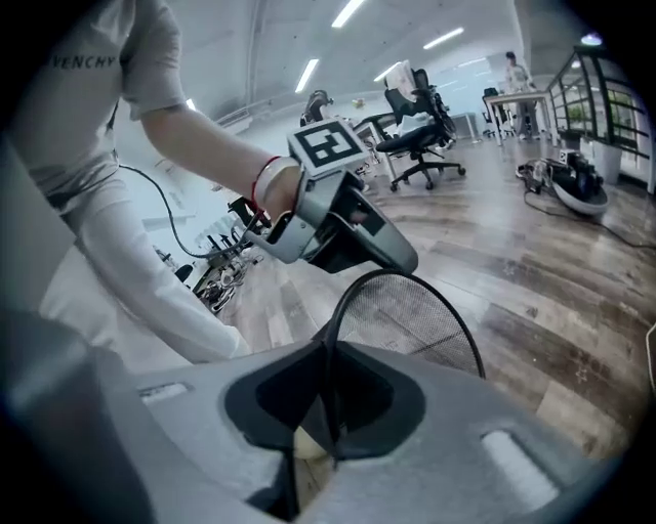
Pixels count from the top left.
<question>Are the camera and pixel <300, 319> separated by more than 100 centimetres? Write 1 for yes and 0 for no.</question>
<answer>0</answer>
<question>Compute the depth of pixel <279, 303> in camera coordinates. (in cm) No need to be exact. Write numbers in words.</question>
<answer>Eighty centimetres.</answer>
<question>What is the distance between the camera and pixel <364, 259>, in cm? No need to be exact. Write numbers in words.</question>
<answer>Eighteen centimetres.</answer>
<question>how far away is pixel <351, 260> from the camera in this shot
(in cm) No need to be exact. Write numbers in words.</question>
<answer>Nineteen centimetres.</answer>
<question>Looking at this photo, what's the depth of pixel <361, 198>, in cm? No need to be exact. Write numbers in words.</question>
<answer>Fourteen centimetres.</answer>
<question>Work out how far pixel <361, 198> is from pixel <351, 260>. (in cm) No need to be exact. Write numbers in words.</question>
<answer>Eight centimetres.</answer>
